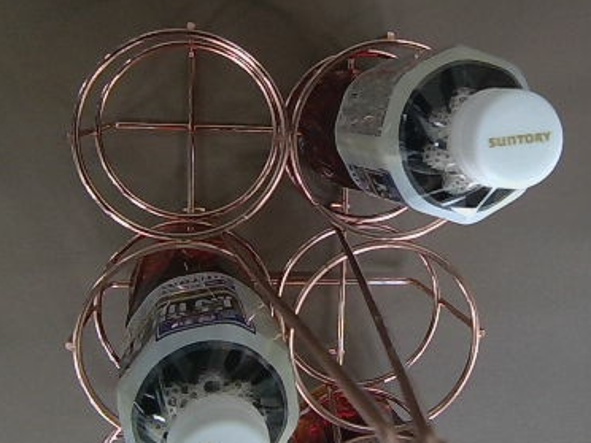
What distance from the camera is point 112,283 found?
42.6cm

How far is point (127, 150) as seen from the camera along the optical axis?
16.38 inches

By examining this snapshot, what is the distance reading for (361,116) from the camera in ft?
0.910

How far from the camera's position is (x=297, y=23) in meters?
0.409

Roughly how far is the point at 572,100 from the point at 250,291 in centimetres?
23.4

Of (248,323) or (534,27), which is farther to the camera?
(534,27)

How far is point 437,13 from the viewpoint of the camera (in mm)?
413

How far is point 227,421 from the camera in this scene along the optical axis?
0.220m

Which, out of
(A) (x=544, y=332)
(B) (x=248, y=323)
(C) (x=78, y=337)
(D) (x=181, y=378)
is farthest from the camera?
(A) (x=544, y=332)

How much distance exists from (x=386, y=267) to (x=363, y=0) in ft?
0.514

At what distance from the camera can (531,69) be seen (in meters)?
0.424

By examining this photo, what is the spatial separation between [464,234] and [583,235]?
0.077 m

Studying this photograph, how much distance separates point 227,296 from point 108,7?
0.194m

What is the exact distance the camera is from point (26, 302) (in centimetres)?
42.9

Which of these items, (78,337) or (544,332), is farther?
(544,332)

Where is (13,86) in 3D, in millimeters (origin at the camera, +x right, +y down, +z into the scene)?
(-150, -73, 404)

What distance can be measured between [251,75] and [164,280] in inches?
5.26

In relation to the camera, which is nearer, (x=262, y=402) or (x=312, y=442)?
(x=262, y=402)

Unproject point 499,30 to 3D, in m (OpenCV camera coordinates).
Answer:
(0.119, -0.111, 0.418)

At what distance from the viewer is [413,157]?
24.3 cm

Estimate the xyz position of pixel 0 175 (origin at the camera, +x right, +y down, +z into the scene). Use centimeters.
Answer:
(-15.9, -2.5, 41.3)

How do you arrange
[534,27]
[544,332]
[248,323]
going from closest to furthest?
[248,323]
[534,27]
[544,332]

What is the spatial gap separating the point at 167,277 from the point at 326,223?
0.119m
